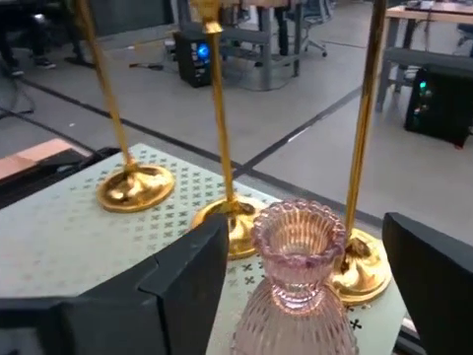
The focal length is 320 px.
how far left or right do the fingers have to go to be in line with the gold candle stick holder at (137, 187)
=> left by 0.14 m
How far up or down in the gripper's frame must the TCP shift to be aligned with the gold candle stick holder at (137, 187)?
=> down by 0.05 m
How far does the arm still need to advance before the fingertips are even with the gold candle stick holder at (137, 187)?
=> 0.16 m
